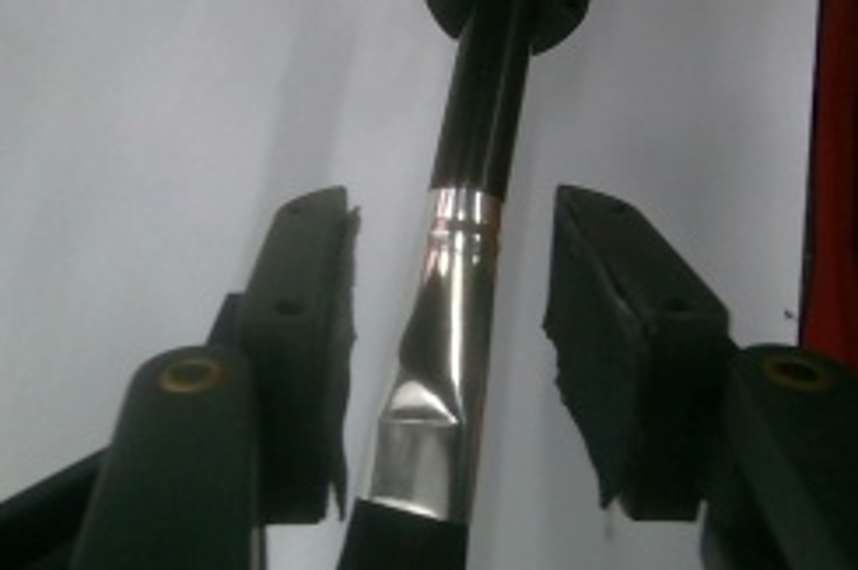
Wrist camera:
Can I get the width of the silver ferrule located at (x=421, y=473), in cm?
1.0 centimeters
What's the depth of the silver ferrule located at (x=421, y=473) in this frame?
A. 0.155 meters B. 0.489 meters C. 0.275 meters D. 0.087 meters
D
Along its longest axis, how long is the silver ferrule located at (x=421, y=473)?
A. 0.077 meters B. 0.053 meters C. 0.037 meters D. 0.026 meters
C
